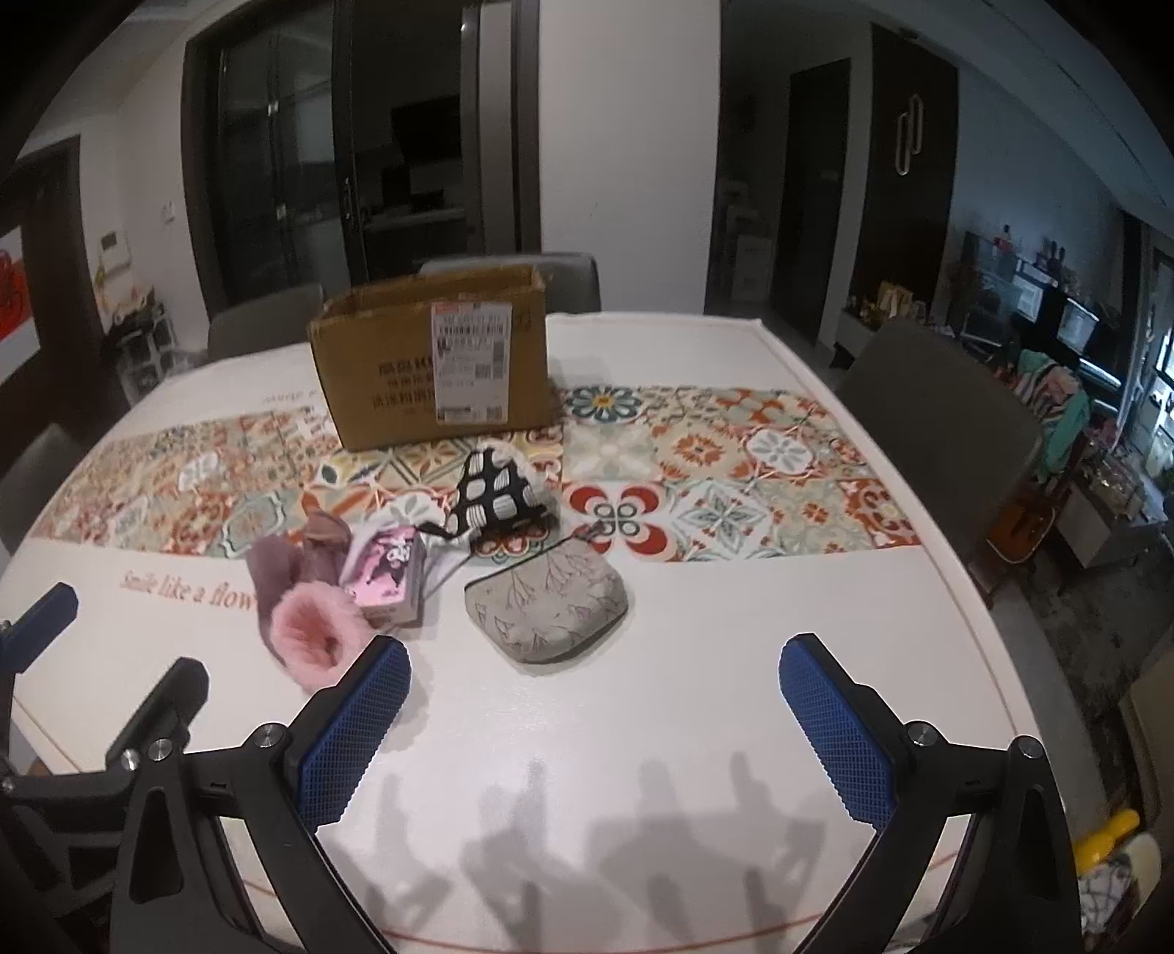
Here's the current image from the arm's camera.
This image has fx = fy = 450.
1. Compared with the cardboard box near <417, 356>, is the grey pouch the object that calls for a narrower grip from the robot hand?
yes
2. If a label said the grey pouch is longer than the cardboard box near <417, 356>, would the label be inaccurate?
yes
